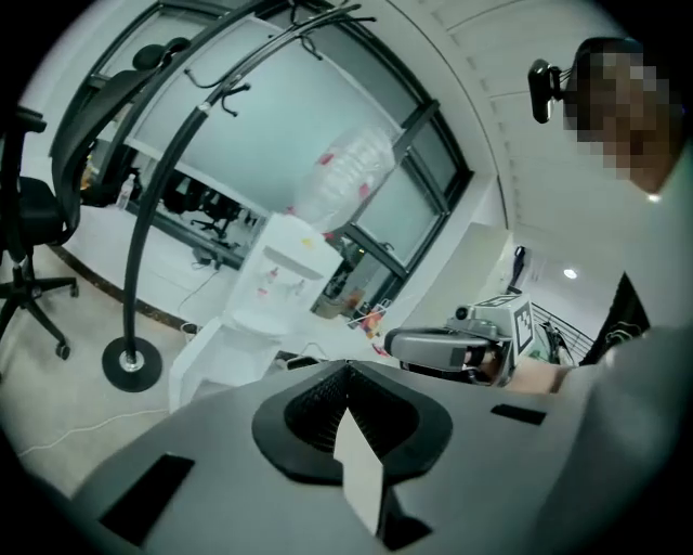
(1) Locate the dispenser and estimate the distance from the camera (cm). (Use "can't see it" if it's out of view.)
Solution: x=276, y=285, 59.5 cm
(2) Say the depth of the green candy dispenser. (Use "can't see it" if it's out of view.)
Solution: can't see it
